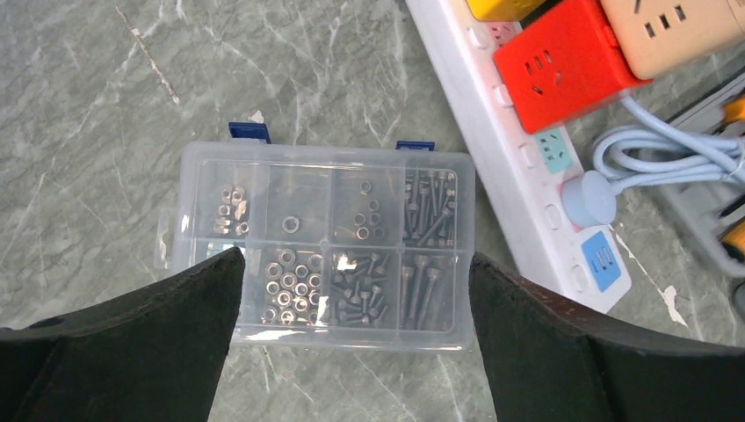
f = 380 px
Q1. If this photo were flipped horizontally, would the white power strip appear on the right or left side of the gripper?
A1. Left.

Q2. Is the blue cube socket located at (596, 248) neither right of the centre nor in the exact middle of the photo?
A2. No.

